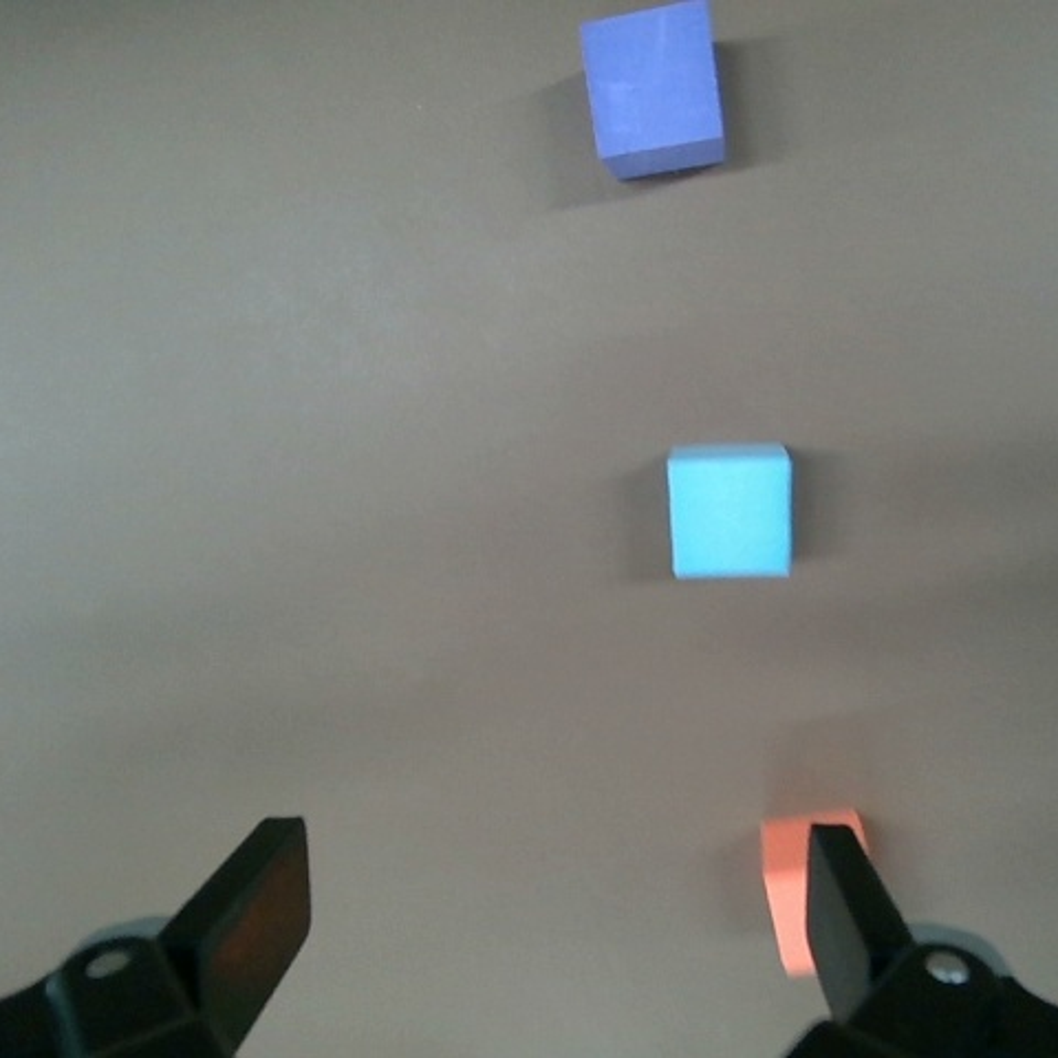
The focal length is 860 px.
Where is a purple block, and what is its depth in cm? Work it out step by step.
Position in the image: (657, 87)
Edge pixels: (588, 101), (719, 81)
Span in pixels = √((719 − 588)² + (101 − 81)²) = 133 px
Physical span ≈ 6.1 cm
Distance = focal length × physical span ÷ span in pixels = 860 × 6.1 ÷ 133 = 39.4 cm
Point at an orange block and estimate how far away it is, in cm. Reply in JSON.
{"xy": [790, 882], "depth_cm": 48.3}
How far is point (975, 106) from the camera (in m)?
0.43
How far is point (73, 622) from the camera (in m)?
0.56
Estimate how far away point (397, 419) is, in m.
0.50
